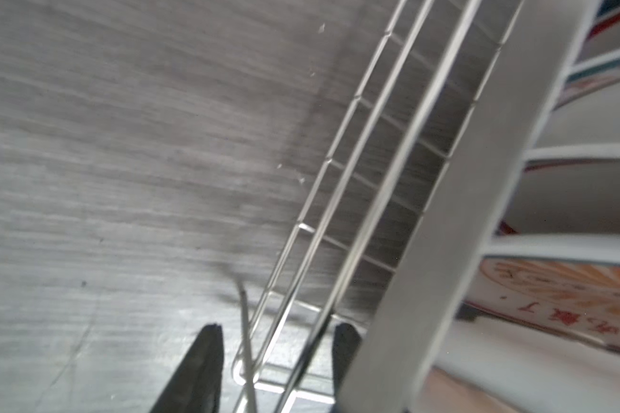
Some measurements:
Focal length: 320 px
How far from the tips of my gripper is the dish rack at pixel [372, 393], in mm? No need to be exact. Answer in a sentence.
The dish rack lies roughly 42 millimeters from the fingertips.
